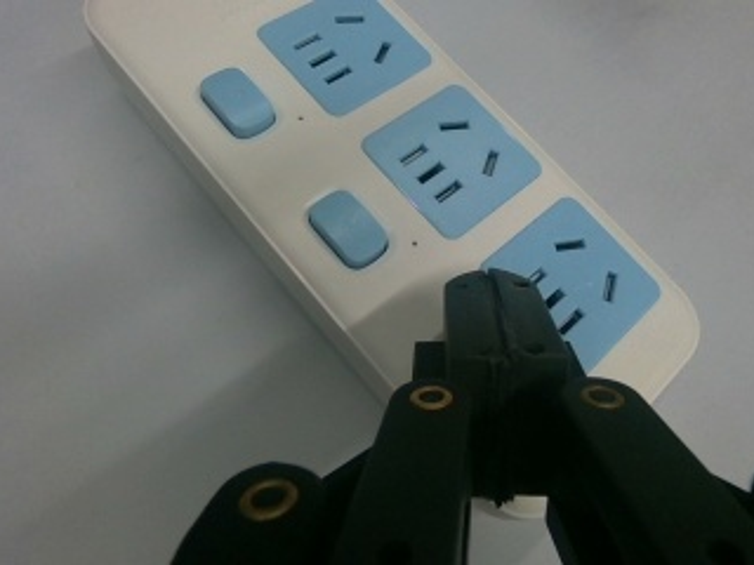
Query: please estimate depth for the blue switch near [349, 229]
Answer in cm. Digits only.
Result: 11.4
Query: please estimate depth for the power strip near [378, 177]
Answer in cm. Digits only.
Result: 12.1
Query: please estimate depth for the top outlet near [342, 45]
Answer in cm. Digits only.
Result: 13.2
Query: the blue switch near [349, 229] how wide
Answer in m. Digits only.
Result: 0.011
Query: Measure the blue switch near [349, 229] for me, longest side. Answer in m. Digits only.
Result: 0.018
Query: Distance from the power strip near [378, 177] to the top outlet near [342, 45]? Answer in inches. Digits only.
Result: 1.6
